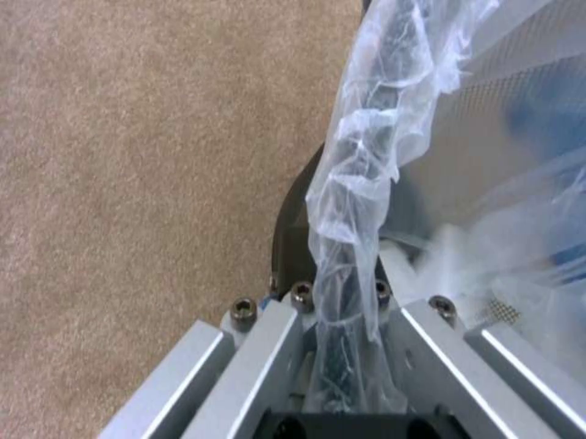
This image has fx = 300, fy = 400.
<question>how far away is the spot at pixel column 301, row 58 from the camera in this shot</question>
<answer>45.1 cm.</answer>
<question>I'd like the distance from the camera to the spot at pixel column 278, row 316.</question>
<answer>8.7 cm.</answer>
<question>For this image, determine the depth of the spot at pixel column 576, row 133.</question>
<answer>17.5 cm.</answer>
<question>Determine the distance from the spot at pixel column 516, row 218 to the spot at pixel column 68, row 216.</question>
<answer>45.6 cm.</answer>
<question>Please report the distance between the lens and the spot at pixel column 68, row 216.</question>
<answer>35.4 cm.</answer>
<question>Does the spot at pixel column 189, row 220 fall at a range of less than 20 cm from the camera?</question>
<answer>Nope.</answer>
